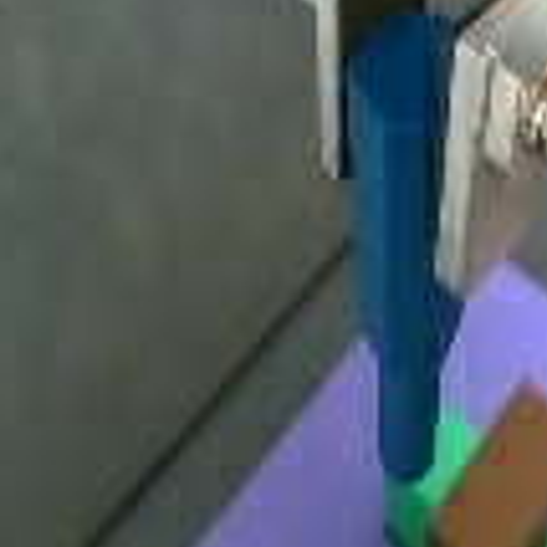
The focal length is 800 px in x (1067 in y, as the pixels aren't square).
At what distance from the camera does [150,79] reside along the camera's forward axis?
0.460 metres

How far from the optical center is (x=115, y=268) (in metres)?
0.451

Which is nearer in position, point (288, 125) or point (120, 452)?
point (120, 452)

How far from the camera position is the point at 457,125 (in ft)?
0.399

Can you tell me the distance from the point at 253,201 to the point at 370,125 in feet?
1.138

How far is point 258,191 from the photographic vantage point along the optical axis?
1.593 ft

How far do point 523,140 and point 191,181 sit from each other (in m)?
0.363

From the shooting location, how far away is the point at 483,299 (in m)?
0.415

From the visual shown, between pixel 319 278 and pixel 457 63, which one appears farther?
pixel 319 278

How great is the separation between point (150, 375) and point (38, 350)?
0.199 ft

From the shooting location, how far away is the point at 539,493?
0.278 meters

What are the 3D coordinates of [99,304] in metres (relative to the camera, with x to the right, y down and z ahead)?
(-0.093, 0.013, 0.448)

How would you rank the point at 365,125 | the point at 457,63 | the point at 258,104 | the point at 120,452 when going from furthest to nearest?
the point at 258,104
the point at 120,452
the point at 365,125
the point at 457,63

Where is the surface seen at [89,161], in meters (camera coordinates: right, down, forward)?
(-0.097, -0.044, 0.446)

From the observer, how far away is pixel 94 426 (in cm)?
44.7

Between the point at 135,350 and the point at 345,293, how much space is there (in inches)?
5.10

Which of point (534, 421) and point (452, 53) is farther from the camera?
point (534, 421)

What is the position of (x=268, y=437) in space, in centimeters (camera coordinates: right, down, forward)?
(-0.2, 7.1, 46.2)

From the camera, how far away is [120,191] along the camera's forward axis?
453mm

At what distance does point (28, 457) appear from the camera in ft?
1.419

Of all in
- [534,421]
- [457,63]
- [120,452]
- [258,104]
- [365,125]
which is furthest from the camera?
[258,104]

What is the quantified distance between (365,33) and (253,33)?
0.350 meters

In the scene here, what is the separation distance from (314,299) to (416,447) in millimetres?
304
